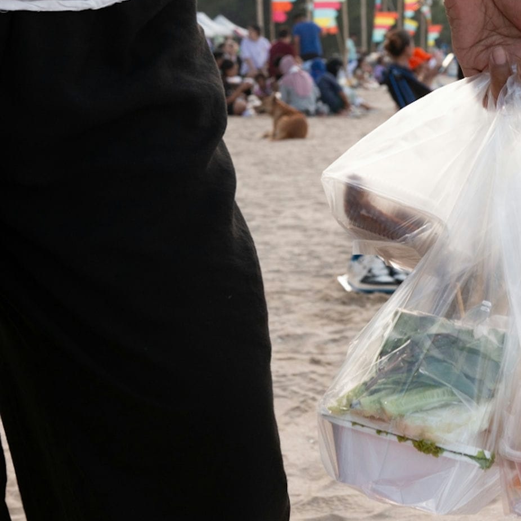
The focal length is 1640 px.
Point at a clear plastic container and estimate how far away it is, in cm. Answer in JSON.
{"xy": [405, 468], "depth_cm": 125.2}
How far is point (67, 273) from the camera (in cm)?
108.0
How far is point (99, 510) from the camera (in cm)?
111.2
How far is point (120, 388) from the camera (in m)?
1.088
